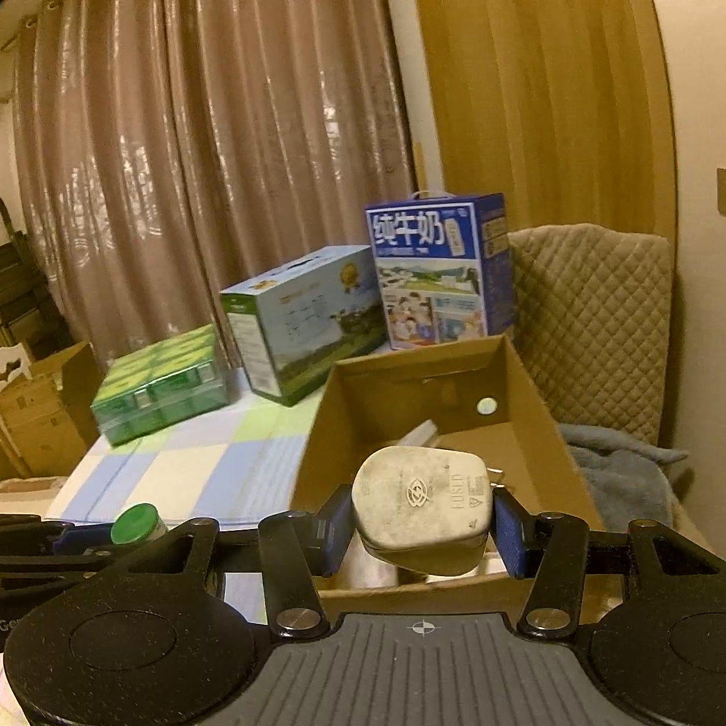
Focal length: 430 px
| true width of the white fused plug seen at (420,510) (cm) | 4.3 |
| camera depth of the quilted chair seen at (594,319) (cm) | 78.3 |
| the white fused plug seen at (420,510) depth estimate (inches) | 5.0 |
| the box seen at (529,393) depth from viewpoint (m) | 0.415 |
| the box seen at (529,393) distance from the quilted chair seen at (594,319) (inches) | 18.1 |
